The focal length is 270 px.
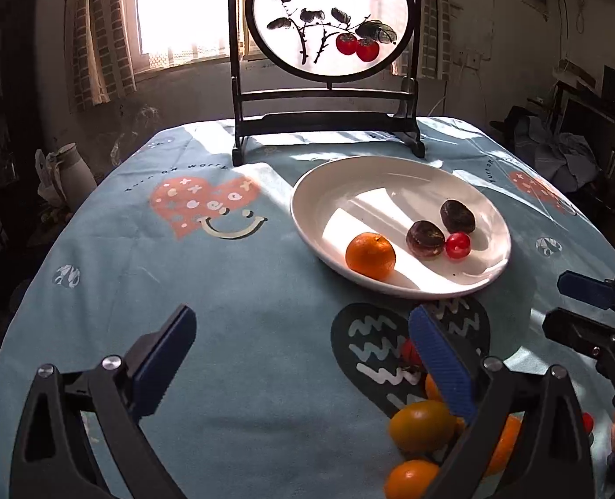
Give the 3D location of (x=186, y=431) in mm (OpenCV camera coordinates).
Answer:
(-81, 127, 142)

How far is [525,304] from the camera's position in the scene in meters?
0.209

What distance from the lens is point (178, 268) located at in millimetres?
248

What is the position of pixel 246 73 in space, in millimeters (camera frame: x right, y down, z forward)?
(-242, -696, 891)

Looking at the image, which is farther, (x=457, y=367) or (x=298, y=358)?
(x=298, y=358)

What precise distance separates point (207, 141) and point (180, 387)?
0.495 metres

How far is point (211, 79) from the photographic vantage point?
87.8 centimetres

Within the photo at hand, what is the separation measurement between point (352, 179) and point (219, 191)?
18.6 centimetres

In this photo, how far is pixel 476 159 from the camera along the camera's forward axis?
0.449m

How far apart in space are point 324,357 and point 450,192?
0.951 ft

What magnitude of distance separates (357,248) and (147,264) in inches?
8.26

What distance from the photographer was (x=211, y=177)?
0.382 meters

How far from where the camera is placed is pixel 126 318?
20.0 centimetres

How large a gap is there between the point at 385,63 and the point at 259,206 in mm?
351

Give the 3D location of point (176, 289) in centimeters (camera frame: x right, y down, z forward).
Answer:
(-12.2, 3.9, 23.0)

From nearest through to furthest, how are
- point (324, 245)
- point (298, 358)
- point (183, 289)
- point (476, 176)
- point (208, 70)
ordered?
point (298, 358) < point (183, 289) < point (324, 245) < point (476, 176) < point (208, 70)

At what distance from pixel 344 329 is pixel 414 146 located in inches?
16.45

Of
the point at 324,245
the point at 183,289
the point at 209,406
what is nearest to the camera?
the point at 209,406

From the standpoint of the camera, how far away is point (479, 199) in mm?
306

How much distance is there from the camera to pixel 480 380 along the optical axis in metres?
0.065

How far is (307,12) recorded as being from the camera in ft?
1.108

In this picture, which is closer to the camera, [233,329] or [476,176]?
[233,329]

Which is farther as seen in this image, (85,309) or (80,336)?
(85,309)
